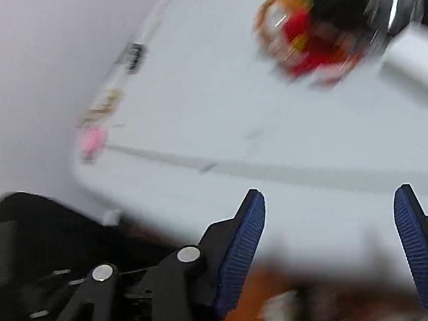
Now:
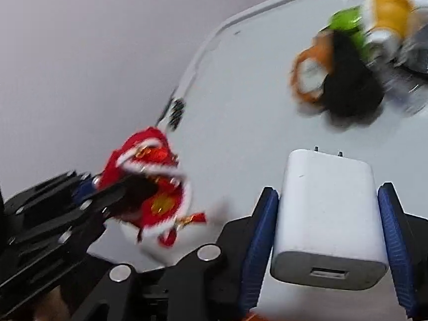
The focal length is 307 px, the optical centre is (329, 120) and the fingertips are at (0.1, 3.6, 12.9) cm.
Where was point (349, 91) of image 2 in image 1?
[312, 37]
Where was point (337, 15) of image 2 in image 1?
out of view
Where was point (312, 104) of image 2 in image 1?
[275, 47]
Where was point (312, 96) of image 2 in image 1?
[276, 39]
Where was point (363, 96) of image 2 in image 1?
[325, 43]
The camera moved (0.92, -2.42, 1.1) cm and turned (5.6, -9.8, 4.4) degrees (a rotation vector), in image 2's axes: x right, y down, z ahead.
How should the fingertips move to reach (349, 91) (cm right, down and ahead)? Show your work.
In image 1: (312, 37)
Lens distortion: too large to triangulate
Estimated depth ≈ 25.7 cm
Right of the camera = (x − centre x) × depth / focal length = (349 − 329) × 25.7 / 307 = 1.7 cm
Down from the camera = (y − centre y) × depth / focal length = (91 − 120) × 25.7 / 307 = -2.4 cm
From the fingertips = (right, down, depth) − fingertips = (1.7, -2.4, 25.7) − (0.1, 3.6, 12.9) = (1.6, -6.0, 12.8) cm
Between the fingers? no
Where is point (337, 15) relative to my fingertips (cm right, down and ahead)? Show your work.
In image 1: out of view, so can't triangulate
Estimated depth ≈ 30.8 cm
Right of the camera ≈ 0.8 cm
Down from the camera ≈ -11.0 cm
From the fingertips = (right, down, depth) − fingertips = (0.8, -11.0, 30.8) − (0.1, 3.6, 12.9) = (0.7, -14.6, 17.9) cm
Between the fingers? no
